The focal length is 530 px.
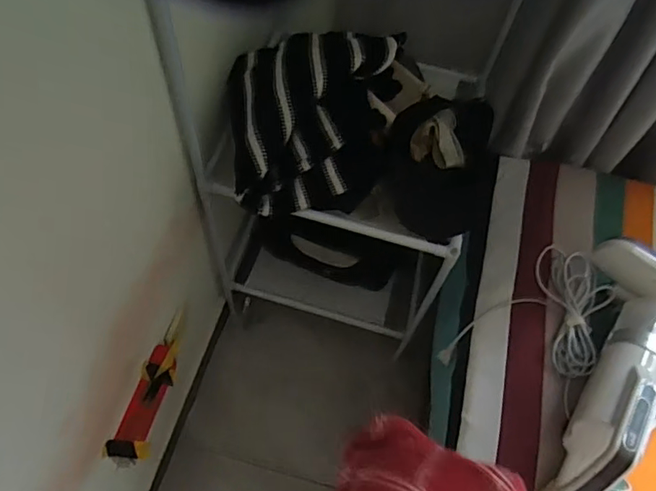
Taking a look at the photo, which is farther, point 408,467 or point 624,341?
point 624,341

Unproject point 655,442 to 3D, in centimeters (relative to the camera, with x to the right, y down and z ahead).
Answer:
(51.1, 30.7, 81.8)

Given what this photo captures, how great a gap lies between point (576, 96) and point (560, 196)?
189mm

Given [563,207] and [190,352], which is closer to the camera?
[563,207]

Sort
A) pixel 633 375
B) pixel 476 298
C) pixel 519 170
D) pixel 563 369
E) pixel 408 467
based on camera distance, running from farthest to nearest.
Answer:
pixel 519 170 → pixel 476 298 → pixel 563 369 → pixel 633 375 → pixel 408 467

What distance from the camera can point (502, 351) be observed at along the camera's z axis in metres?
0.874

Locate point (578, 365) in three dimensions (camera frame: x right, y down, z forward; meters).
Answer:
(0.399, 0.192, 0.838)

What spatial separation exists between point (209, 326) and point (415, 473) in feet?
3.271

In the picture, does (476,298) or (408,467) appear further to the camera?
(476,298)

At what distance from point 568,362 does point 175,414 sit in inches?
31.59

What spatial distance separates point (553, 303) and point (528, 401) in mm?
174

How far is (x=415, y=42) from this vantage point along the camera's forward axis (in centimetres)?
110.1

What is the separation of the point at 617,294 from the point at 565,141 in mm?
361

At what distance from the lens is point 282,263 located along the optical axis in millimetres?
1270

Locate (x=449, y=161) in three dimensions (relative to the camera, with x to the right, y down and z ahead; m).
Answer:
(0.209, -0.145, 0.903)

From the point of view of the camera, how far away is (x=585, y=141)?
1.060 metres

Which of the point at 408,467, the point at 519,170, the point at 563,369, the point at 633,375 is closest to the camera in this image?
the point at 408,467

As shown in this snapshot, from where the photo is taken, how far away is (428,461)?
0.994ft

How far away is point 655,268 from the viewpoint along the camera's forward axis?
0.836 m

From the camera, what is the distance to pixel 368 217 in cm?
86.9

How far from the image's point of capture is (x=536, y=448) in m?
0.784

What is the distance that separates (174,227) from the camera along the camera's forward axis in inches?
33.88

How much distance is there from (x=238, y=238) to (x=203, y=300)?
186 millimetres
